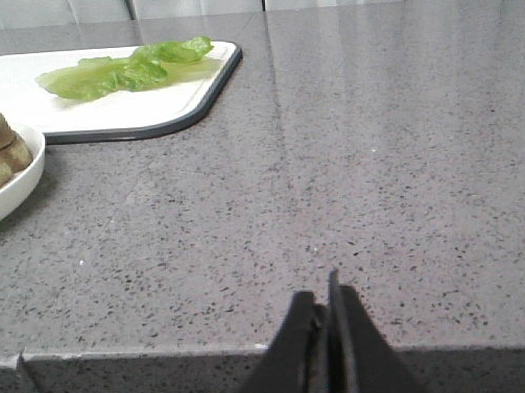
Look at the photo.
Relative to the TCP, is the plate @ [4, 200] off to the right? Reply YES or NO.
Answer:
NO
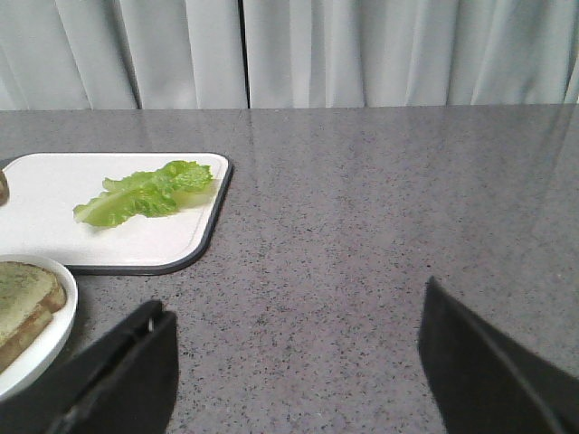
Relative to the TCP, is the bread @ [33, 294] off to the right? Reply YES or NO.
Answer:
NO
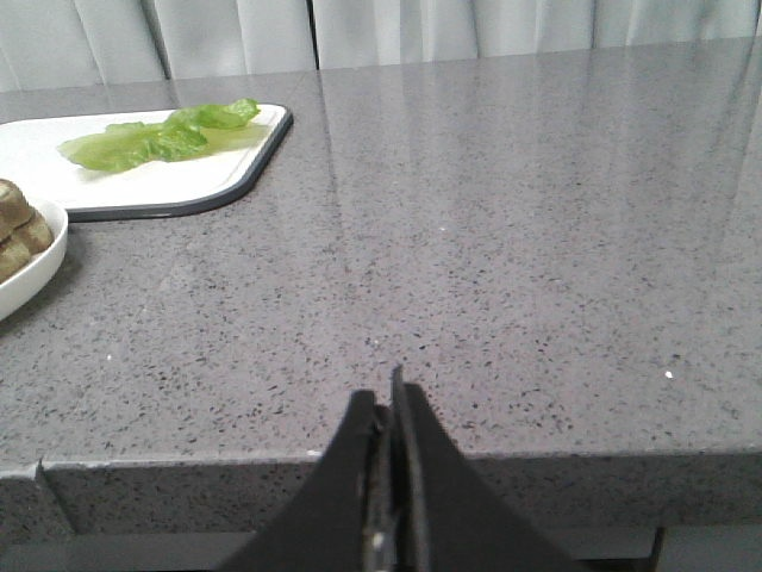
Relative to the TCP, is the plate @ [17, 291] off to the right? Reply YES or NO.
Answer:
NO
